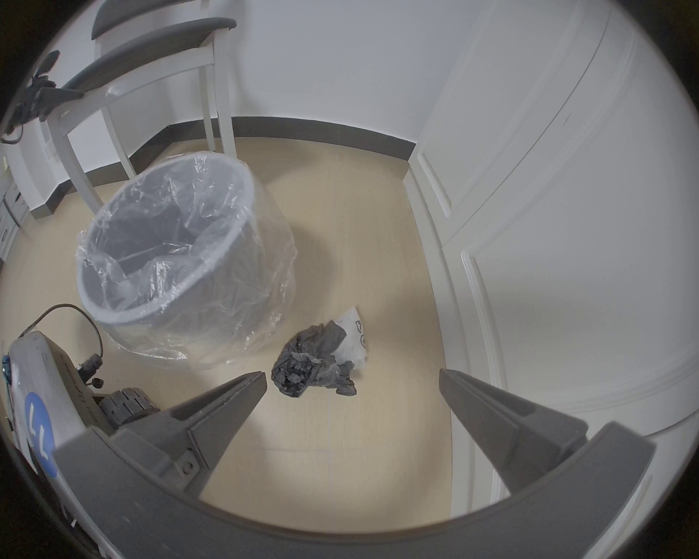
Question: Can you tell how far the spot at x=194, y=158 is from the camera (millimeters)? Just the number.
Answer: 182

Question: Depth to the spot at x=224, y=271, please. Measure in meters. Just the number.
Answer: 0.135

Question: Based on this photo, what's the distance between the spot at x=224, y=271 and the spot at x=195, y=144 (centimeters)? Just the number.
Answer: 91.6

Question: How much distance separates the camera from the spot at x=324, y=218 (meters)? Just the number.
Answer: 0.497

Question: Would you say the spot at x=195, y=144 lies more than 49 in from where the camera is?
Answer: Nope

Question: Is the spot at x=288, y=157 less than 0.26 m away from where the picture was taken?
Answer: Nope

